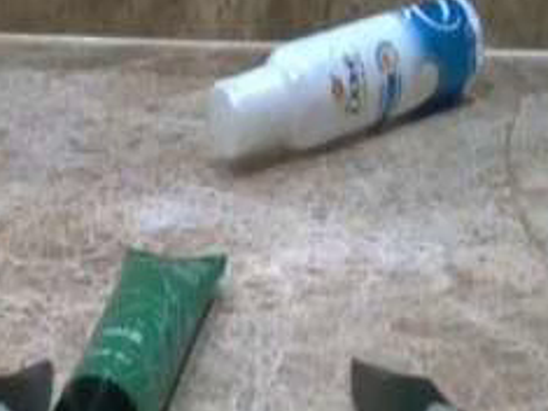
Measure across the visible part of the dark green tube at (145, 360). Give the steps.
True span: about 2.8 cm
Opposite edges: (92, 337), (180, 375)
Apparent span = sqrt((180 - 92)^2 + (375 - 337)^2) = 96 px
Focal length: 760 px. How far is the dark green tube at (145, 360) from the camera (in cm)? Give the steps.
Distance = focal length * true span / apparent span = 760 * 2.8 / 96 = 22.2 cm
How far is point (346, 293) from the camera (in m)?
0.263
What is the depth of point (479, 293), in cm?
25.7
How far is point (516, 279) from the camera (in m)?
0.261
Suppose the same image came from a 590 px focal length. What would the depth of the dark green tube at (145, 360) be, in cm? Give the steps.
Distance = focal length * true span / apparent span = 590 * 2.8 / 96 = 17.2 cm
